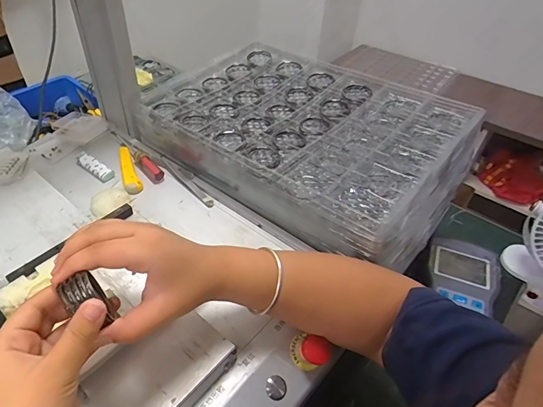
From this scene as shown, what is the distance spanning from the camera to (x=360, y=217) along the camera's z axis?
0.43 m

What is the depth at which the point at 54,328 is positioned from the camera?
291 millimetres

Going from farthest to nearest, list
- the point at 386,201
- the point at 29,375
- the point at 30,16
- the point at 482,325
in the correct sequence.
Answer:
1. the point at 30,16
2. the point at 386,201
3. the point at 482,325
4. the point at 29,375

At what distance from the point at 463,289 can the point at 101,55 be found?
0.66 metres

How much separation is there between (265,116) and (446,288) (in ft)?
1.23

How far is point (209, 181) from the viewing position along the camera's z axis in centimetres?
57.0

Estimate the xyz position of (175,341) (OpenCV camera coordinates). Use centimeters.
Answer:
(-9.2, 13.2, 36.3)

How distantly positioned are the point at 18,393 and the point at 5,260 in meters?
0.25

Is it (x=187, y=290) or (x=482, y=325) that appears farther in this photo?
(x=482, y=325)

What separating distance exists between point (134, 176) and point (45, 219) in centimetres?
13.7

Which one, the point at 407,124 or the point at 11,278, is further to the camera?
the point at 407,124

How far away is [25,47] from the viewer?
0.95 metres

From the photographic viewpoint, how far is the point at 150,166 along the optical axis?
576mm

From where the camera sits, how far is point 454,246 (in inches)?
26.04

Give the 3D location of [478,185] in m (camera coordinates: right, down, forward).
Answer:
(0.722, -0.063, 1.436)

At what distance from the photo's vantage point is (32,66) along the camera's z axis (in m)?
0.98

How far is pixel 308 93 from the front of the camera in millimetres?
652

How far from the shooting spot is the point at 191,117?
1.937ft

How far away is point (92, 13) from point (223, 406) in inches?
21.49

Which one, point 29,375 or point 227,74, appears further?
point 227,74

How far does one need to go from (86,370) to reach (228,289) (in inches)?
5.91

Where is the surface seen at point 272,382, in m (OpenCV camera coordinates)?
(0.000, 0.175, 0.379)

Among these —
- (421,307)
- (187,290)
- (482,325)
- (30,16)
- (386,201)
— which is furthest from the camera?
(30,16)
